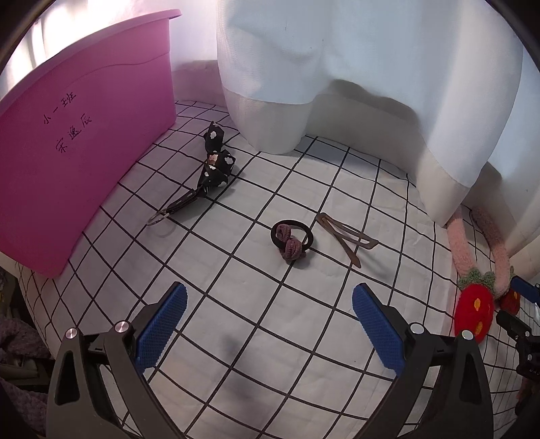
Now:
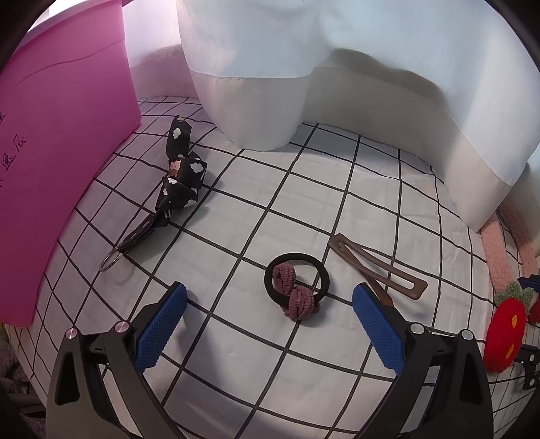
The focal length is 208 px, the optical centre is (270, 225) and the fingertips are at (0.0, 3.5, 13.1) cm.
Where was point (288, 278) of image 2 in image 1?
[286, 233]
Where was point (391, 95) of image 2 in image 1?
[375, 117]
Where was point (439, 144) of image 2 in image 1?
[413, 156]
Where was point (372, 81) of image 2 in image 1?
[360, 106]
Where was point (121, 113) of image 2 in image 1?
[161, 112]
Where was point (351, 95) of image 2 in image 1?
[344, 116]
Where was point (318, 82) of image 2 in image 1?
[319, 105]
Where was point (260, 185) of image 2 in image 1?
[270, 177]
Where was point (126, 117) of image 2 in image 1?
[165, 116]
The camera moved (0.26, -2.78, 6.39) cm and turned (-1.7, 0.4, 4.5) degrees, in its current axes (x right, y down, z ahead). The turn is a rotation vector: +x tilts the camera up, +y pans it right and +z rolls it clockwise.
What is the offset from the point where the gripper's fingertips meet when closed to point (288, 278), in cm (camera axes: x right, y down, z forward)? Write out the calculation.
In image 1: (286, 233)
Lens distortion: small
With the camera's turn undone = (286, 233) rotated by (1.7, -0.4, -4.5) degrees = (285, 226)
Disparity in y = 226 - 278 = -52 px
Pixels from centre = 226 - 225 = 1 px
Depth = (focal length * move down - pixels from centre * move ahead) / disparity = (208 * (-2.78) - 1 * 6.39) / (-52) = (-578.24 - 6.39) / (-52) = -584.63 / (-52) = 11.2 cm
Right of the camera = (x - centre x) * depth / focal length = (288 - 270) * 11.2 / 208 = 1.0 cm
Down from the camera = (y - centre y) * depth / focal length = (278 - 225) * 11.2 / 208 = 2.9 cm
Offset = (right, down, depth) - fingertips = (1.0, 2.9, 11.2) - (0.0, 3.5, 13.1) = (1.0, -0.6, -1.9) cm
If I closed now, would that point be between the fingertips? maybe
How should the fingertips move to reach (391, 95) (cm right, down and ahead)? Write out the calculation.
In image 1: (375, 117)
Lens distortion: too large to triangulate
Depth by eye ~ 14.9 cm
Right of the camera ~ 11.9 cm
Down from the camera ~ -12.8 cm
Offset = (right, down, depth) - fingertips = (11.9, -12.8, 14.9) - (0.0, 3.5, 13.1) = (11.9, -16.3, 1.8) cm
If I closed now, would that point be between the fingertips? no
